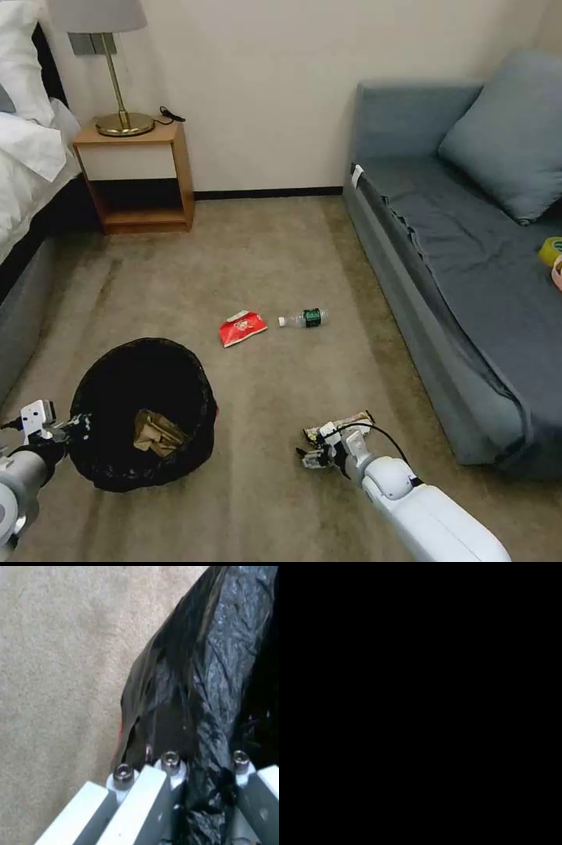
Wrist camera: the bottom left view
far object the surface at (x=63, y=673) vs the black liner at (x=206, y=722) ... The surface at (x=63, y=673).
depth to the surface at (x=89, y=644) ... 43.8 centimeters.
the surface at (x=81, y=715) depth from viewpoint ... 39.3 centimeters.
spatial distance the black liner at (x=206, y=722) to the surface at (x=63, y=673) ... 35.1 centimeters.
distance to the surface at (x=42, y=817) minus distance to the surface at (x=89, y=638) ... -10.8 centimeters.
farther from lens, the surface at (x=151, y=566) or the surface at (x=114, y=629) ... The surface at (x=151, y=566).
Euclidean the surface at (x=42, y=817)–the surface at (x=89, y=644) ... 22.5 centimeters.
